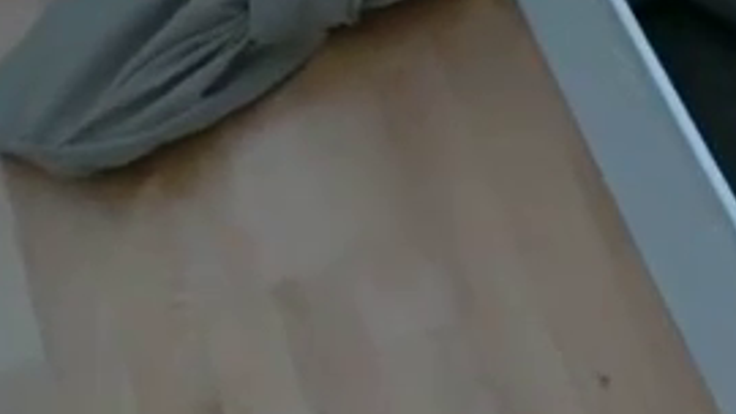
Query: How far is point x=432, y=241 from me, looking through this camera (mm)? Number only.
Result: 476
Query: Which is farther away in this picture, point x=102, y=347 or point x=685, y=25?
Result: point x=102, y=347
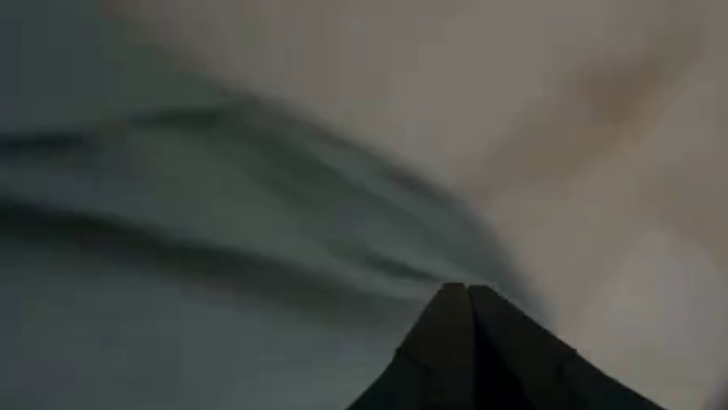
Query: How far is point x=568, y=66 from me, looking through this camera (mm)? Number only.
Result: 218
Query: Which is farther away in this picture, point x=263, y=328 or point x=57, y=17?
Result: point x=263, y=328
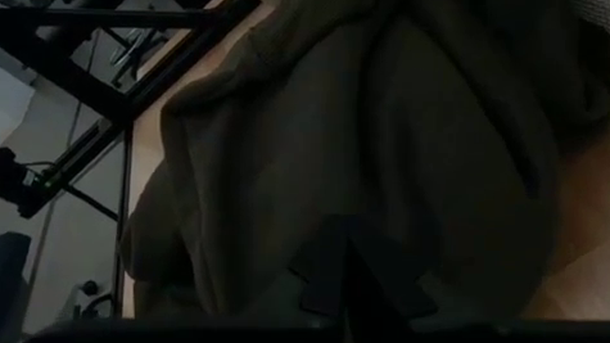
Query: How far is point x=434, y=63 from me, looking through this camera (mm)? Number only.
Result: 214
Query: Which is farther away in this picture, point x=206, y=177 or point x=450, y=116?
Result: point x=206, y=177
